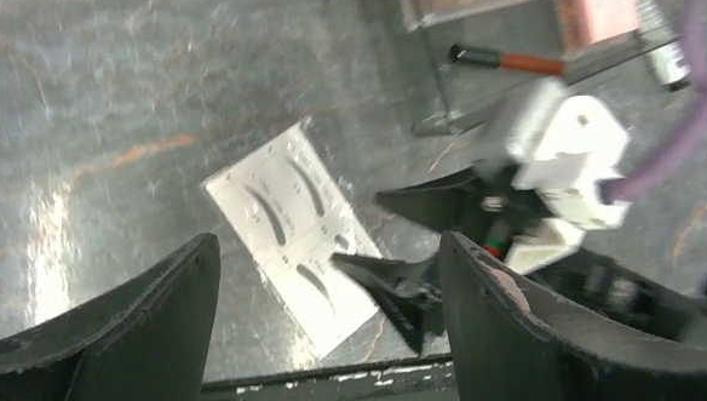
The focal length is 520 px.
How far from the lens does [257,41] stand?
37.1cm

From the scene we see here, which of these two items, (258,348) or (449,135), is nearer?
(258,348)

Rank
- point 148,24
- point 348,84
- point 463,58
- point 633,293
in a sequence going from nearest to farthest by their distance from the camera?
point 633,293
point 148,24
point 463,58
point 348,84

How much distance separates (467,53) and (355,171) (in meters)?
0.118

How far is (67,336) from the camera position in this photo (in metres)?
0.078

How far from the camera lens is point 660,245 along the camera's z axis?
52.7cm

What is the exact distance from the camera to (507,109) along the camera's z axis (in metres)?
0.201

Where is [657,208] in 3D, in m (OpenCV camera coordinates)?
(0.301, 0.008, 0.527)

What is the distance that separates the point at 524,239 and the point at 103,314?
178mm

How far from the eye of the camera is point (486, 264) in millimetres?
116

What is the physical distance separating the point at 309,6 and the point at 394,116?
106 millimetres

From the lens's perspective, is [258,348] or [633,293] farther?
[258,348]

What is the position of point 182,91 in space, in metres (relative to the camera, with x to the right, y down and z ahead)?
(-0.117, -0.075, 0.351)

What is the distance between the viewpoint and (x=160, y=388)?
98mm

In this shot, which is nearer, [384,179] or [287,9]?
[287,9]

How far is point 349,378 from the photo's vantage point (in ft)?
1.297

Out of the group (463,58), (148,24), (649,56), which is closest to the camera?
(148,24)

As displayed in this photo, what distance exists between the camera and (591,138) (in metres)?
0.196

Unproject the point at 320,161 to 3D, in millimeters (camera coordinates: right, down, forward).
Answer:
(-25, -29, 389)

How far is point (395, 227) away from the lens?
1.354 ft

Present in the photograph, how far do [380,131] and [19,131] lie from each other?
0.247 m

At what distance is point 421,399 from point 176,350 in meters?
0.349

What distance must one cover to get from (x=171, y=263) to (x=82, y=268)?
24.8 cm
